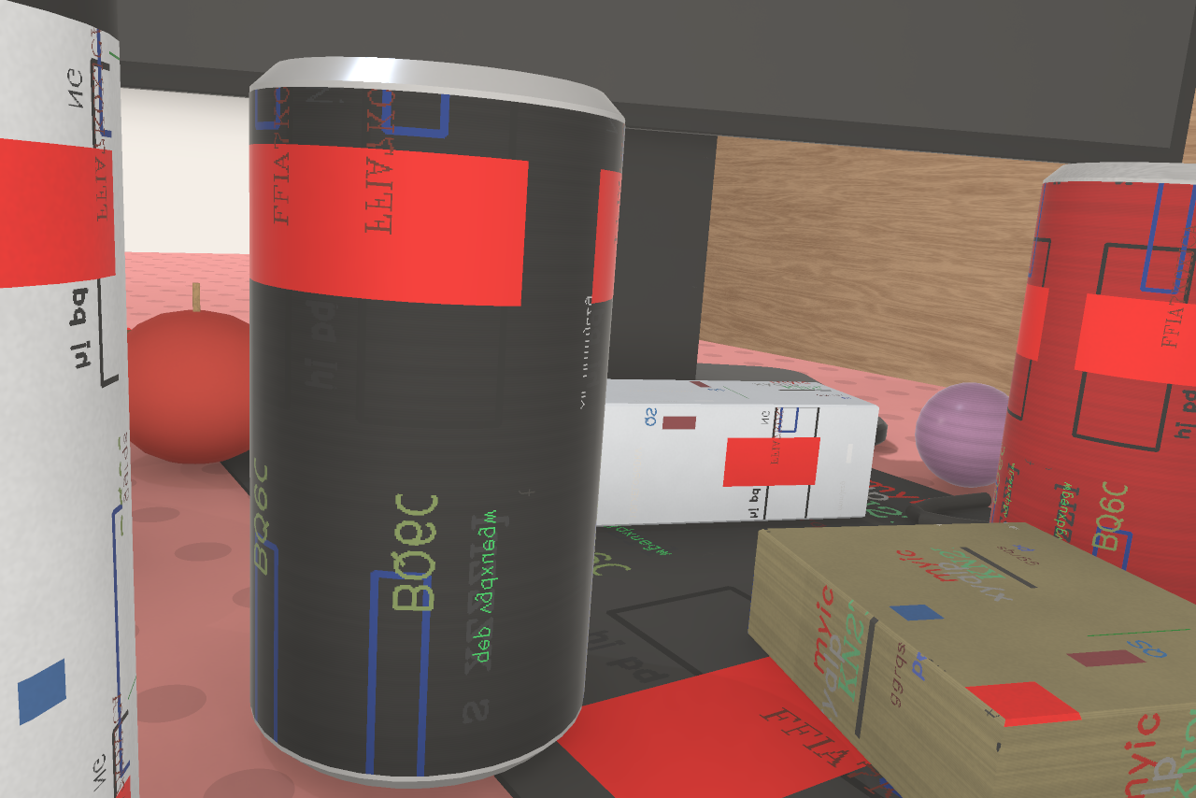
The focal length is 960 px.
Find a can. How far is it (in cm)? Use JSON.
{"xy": [425, 410], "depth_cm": 15.1}
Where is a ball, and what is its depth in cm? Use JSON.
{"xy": [962, 434], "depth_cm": 37.4}
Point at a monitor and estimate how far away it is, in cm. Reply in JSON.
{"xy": [736, 87], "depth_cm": 48.9}
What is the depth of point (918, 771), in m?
0.171
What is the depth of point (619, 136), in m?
0.167
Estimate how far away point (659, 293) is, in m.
0.517
